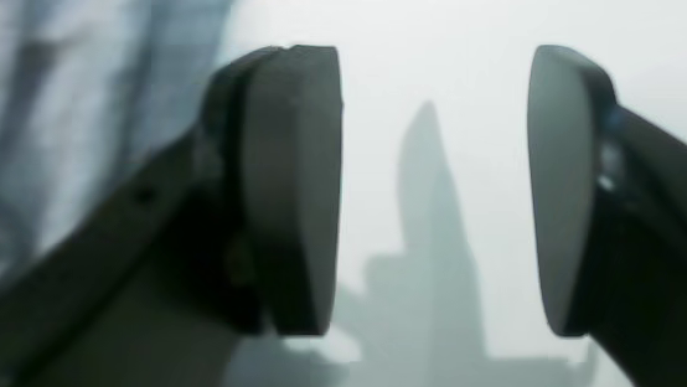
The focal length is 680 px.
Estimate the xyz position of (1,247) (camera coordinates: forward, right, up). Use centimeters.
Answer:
(17.3, -7.6, -1.2)

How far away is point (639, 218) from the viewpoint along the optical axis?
0.248ft

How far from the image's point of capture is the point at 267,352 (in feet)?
0.671

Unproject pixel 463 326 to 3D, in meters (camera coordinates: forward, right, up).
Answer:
(0.205, 0.037, -0.040)

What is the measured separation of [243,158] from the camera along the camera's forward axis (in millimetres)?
88

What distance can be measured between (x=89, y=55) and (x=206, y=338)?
100 mm

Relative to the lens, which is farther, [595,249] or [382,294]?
[382,294]

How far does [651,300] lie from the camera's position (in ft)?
0.249

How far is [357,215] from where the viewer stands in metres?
0.193

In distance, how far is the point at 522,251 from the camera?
0.650ft

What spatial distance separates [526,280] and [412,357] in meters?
0.041

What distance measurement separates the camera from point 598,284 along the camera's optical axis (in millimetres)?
89

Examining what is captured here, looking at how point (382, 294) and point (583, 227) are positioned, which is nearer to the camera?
point (583, 227)

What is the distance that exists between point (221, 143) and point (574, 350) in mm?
159

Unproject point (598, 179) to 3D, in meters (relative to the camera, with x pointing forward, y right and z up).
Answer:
(0.082, 0.032, 0.002)

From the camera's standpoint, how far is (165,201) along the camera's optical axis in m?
0.086

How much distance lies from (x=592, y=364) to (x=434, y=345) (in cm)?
5.2

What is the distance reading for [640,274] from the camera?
0.078 metres

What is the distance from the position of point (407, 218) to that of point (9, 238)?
97 millimetres
